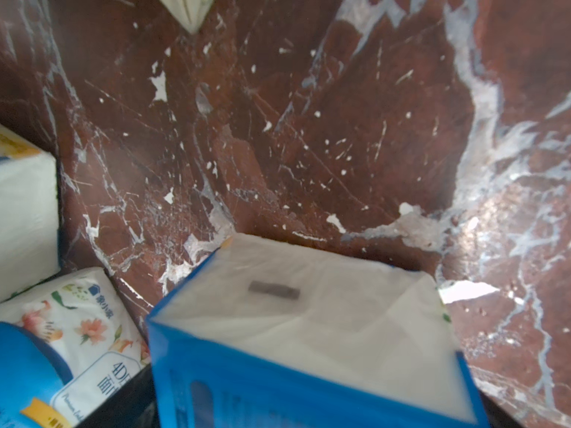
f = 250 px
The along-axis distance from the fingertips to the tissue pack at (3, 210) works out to 2.2 inches.
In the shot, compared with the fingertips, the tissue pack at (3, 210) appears higher.
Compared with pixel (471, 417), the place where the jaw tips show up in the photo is higher.
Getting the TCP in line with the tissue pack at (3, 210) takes 6.1 inches to the left and 1.4 inches up.
